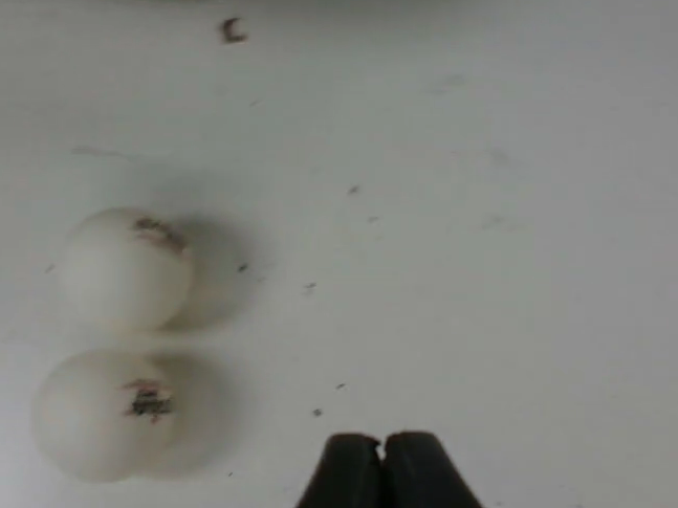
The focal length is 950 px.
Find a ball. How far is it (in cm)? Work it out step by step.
Pixel: (103, 407)
Endpoints: (31, 416), (173, 416)
Size in the image = 173 − 31 = 142 px
True size ≈ 4.0 cm
Distance from the camera = focal length × true size ÷ size in the image = 950 × 4.0 ÷ 142 = 26.8 cm
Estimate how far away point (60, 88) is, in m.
0.334
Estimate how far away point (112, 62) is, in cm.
33.4
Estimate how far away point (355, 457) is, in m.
0.107
